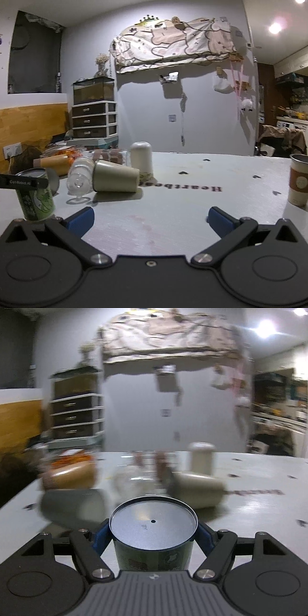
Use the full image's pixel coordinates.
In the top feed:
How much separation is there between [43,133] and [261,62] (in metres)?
3.644

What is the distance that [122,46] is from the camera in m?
1.259

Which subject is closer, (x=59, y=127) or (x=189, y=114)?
(x=189, y=114)

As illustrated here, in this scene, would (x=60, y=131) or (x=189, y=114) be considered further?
(x=60, y=131)

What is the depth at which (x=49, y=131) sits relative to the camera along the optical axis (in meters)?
1.350

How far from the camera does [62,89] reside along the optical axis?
60.47 inches

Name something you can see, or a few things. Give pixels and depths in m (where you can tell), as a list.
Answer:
- sleeved paper cup (303, 182): 0.265 m
- beige cup (114, 177): 0.390 m
- clear glass (79, 177)
- brown cup (54, 162): 0.504 m
- white table (173, 213): 0.320 m
- white cup (141, 158): 0.474 m

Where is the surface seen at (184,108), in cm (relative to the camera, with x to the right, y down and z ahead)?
(22.8, -34.9, 130.2)

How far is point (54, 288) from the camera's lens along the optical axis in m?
0.034

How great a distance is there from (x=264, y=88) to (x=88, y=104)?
3.190m

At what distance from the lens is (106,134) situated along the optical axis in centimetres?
129.5

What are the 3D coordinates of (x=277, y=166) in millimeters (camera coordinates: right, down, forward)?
(465, 40, 544)

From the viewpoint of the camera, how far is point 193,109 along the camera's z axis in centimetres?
128.3

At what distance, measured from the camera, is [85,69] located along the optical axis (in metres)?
1.430

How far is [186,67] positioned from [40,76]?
1.278 meters

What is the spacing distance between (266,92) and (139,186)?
3.472 metres

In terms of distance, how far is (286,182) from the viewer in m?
0.404

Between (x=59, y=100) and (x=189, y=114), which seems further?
(x=59, y=100)
